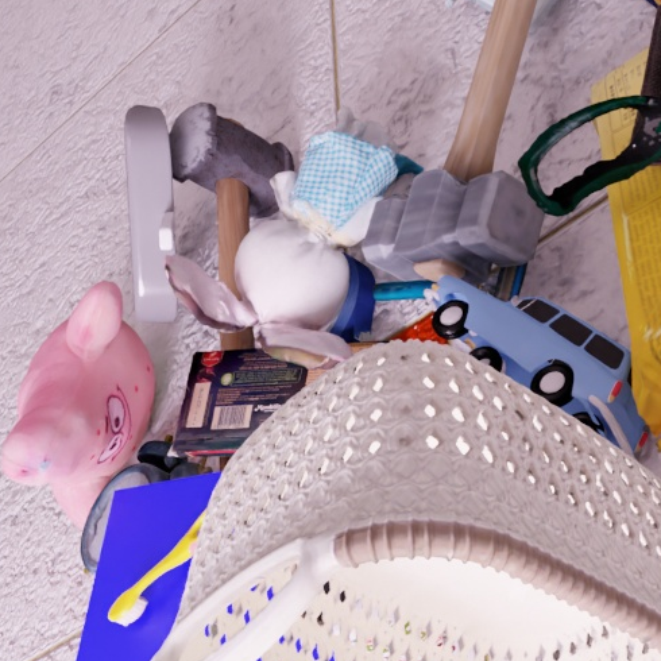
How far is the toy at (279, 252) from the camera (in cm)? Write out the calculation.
Opposite edges: (196, 317), (395, 153)
Real span ≈ 17.0 cm
Apparent span = √((395 − 196)² + (317 − 153)²) = 258 px
Focal length ≈ 1240 px
Depth = focal length × real span ÷ apparent span = 1240 × 17.0 ÷ 258 = 81.7 cm
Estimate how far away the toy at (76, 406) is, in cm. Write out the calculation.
Opposite edges: (122, 297), (1, 470)
Real span ≈ 15.5 cm
Apparent span = √((122 − 1)² + (470 − 297)²) = 211 px
Depth = focal length × real span ÷ apparent span = 1240 × 15.5 ÷ 211 = 91.1 cm
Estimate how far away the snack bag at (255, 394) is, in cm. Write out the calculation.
Opposite edges: (189, 370), (324, 370)
Real span ≈ 8.7 cm
Apparent span = 324 − 189 = 135 px
Depth = focal length × real span ÷ apparent span = 1240 × 8.7 ÷ 135 = 79.9 cm
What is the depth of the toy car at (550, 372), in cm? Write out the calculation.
Opposite edges: (426, 295), (647, 433)
Real span ≈ 13.9 cm
Apparent span = √((647 − 426)² + (433 − 295)²) = 261 px
Depth = focal length × real span ÷ apparent span = 1240 × 13.9 ÷ 261 = 66.0 cm
